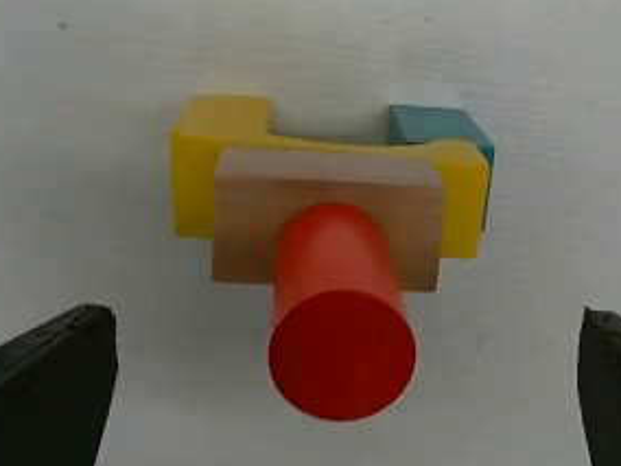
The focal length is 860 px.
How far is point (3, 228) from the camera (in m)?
0.28
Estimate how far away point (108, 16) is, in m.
0.26
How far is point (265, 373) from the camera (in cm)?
30.6
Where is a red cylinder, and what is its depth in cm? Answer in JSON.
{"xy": [342, 353], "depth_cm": 13.9}
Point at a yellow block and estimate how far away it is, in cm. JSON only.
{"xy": [217, 123], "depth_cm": 23.4}
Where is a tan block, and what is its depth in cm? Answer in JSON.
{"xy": [265, 189], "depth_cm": 18.0}
